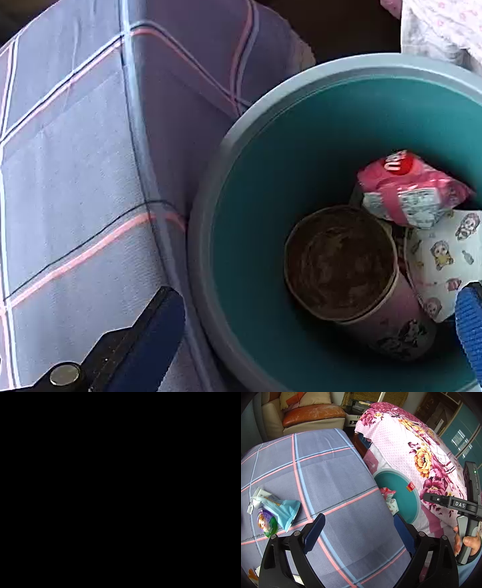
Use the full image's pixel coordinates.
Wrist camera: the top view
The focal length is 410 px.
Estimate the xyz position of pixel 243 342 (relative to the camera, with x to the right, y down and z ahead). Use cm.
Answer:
(-0.1, 8.7, 23.5)

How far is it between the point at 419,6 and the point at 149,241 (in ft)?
0.87

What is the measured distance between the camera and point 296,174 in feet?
1.07

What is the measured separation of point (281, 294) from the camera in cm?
32.4

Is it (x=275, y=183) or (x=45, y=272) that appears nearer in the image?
(x=45, y=272)

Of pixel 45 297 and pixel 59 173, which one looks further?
pixel 59 173

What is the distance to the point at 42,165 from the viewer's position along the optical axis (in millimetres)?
291

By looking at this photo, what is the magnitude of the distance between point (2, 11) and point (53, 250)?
3.032 ft

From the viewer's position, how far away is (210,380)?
199mm

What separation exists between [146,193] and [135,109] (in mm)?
60

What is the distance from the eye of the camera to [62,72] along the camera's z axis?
12.69 inches

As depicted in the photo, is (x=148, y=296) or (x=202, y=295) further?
(x=202, y=295)

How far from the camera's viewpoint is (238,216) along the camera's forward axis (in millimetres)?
293

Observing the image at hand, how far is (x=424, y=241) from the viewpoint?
0.33 meters

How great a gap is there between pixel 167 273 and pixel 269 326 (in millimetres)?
98

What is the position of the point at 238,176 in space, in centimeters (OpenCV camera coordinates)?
(-0.2, -1.3, 28.7)

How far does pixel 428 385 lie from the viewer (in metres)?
0.22
